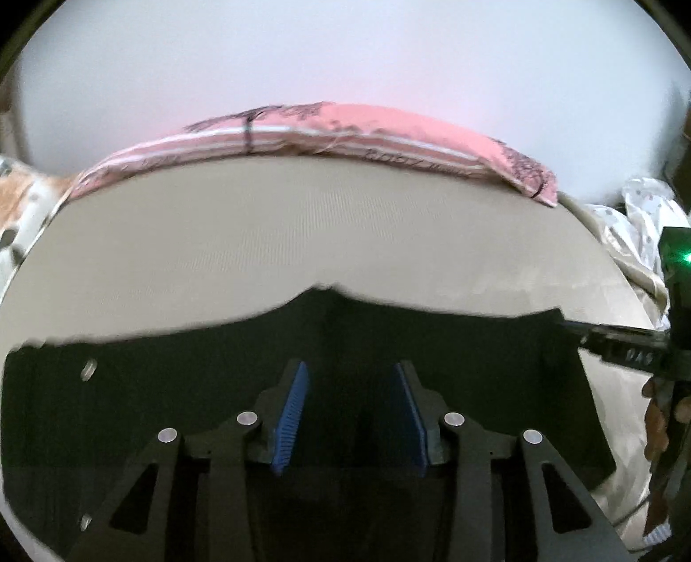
**How far does the spot at pixel <260, 202> lie from the point of view of this shot? No need to be exact. Write numbers in words.**
Thirty-two centimetres.

**need distance the spot at pixel <260, 119> to the spot at pixel <332, 401>
No need to be exact. Write numbers in words.**
Forty centimetres.

**How far does the camera sit from the spot at pixel <332, 401>? No need to be exact. Write numbers in words.**
Sixteen centimetres.

